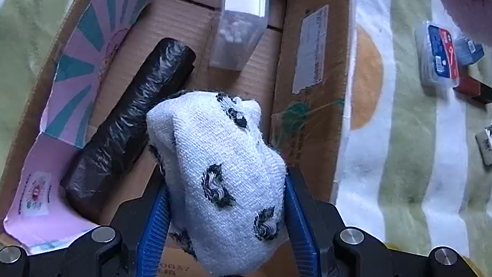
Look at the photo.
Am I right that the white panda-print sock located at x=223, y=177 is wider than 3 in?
Nope.
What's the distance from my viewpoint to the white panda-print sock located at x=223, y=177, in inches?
4 in.
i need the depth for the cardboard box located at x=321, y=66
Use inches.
8 in.
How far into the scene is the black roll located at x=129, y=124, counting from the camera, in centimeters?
23 cm.
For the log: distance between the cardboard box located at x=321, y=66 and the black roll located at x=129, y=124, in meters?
0.14 m.
